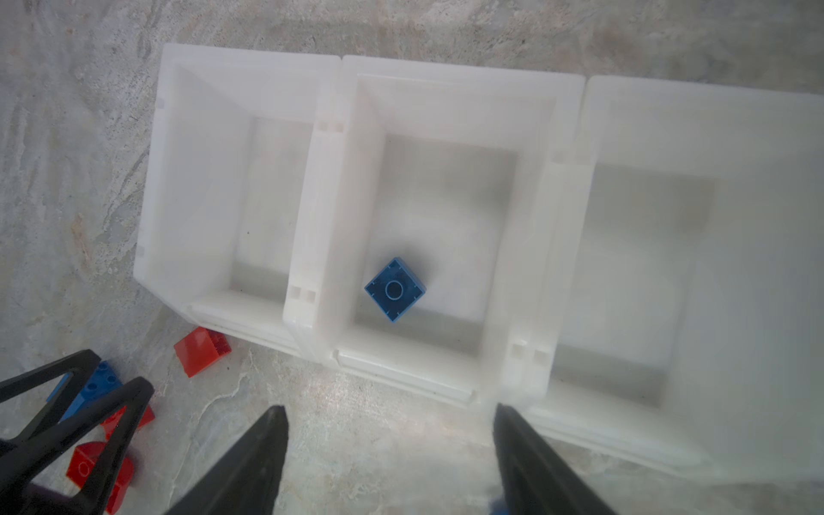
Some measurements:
Which way in the image would the red sloped lego at 204,346 need to slide to cover the blue lego at 396,288, left or right?
Options: left | right
Answer: right
If the red sloped lego at 204,346 were pushed to the left in the image, would it end up nearer the photo's centre?
Options: no | yes
Answer: no
